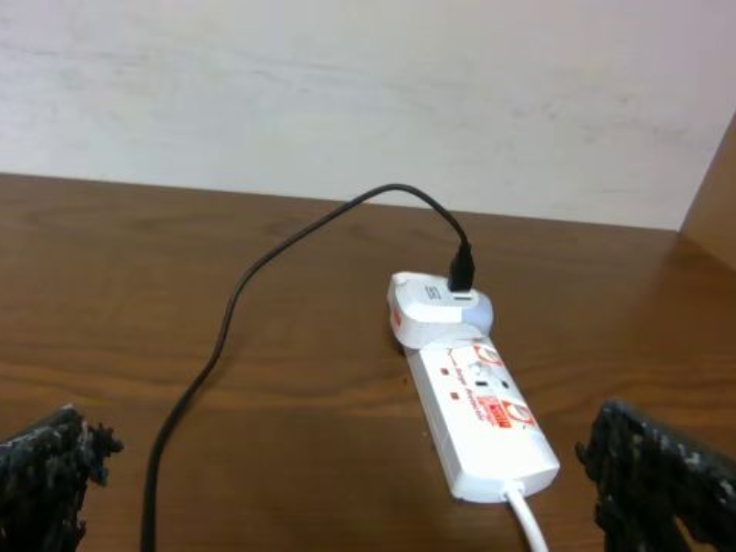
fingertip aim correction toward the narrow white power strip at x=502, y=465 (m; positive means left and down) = [-0.096, 0.140]
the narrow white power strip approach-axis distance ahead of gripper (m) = 0.136
